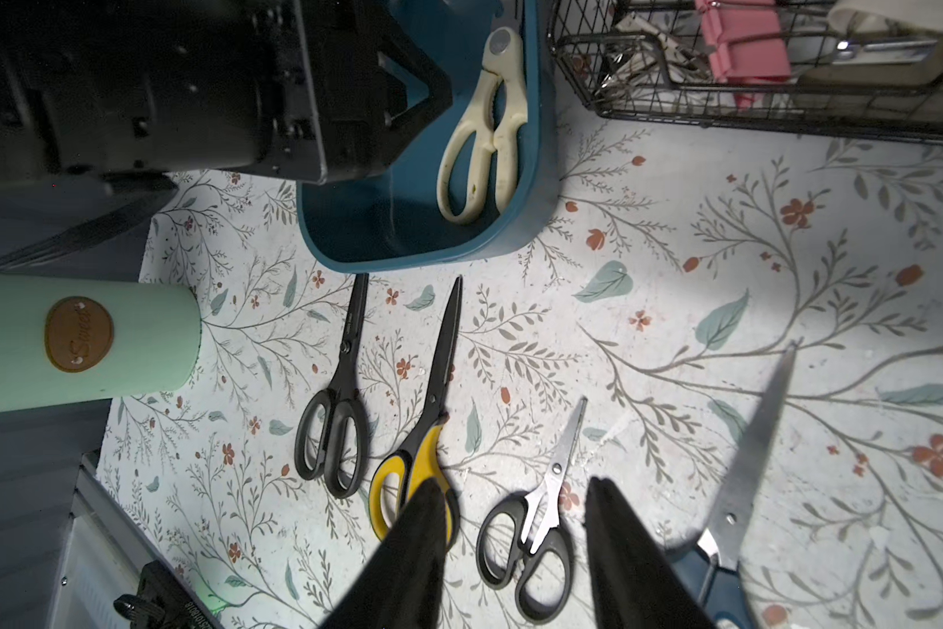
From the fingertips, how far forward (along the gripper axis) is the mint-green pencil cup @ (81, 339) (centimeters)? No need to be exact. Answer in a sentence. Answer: Ignoring sideways offset, the mint-green pencil cup @ (81, 339) is ahead of the fingertips along the tool axis by 19 centimeters.
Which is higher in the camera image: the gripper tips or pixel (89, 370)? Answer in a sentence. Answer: In the camera image, pixel (89, 370) appears higher than the gripper tips.
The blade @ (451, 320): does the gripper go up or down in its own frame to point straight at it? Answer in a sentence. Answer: To aim directly at the blade @ (451, 320), the end effector must shift, in its own frame, down.
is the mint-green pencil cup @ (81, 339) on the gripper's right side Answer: No.
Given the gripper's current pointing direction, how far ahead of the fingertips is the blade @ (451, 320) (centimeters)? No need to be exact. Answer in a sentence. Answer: The axial distance from the jaws to the blade @ (451, 320) is 16 centimeters.
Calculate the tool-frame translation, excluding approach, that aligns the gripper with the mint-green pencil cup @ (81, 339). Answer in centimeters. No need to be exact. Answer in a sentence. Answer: To line the gripper up with the mint-green pencil cup @ (81, 339) in its own frame, it should move 36 centimeters left and 9 centimeters down.
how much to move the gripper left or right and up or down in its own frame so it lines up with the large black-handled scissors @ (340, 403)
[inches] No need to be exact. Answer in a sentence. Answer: In the gripper's own frame, pointing the fingers straight at the large black-handled scissors @ (340, 403) calls for a shift of 5 inches left and 5 inches down.
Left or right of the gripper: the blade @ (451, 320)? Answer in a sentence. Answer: Relative to the gripper, the blade @ (451, 320) is on the left.
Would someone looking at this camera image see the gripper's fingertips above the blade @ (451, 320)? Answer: No.
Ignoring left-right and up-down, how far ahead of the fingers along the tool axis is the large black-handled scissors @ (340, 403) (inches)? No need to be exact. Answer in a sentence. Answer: Ignoring sideways offset, the large black-handled scissors @ (340, 403) is ahead of the fingertips along the tool axis by 6 inches.
